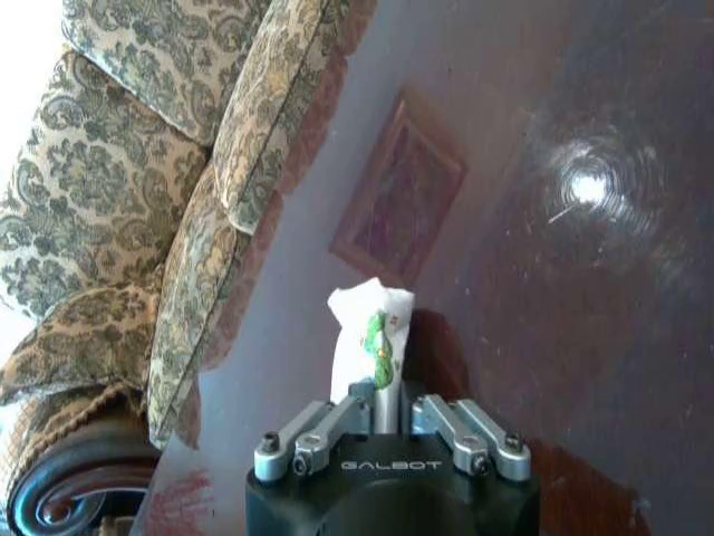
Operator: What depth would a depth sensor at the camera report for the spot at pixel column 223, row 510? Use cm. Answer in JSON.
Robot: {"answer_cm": 38.9}
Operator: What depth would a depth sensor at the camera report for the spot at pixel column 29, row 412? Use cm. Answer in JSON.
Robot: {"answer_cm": 100.6}
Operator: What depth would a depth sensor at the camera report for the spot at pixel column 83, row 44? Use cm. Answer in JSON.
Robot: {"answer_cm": 118.0}
